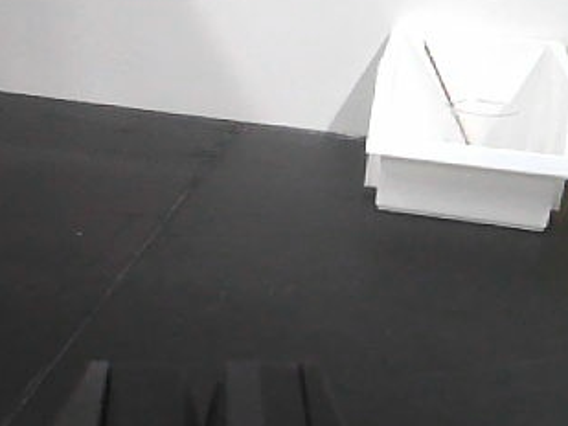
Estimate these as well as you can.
please estimate depth for the point at 522,186 71.0 centimeters
is the point at 388,83 further away than 100 centimeters from cam
Return a boolean. false
Estimate how far from the lens the point at 131,335 is. 51.3 centimeters
What's the depth of the point at 239,8 in this frame? 89.9 centimeters
the camera and the point at 399,72 more than 170 centimeters apart? Return a boolean. false
Distance from camera to the point at 438,78: does it exceed 38 centimeters? Return a boolean. true
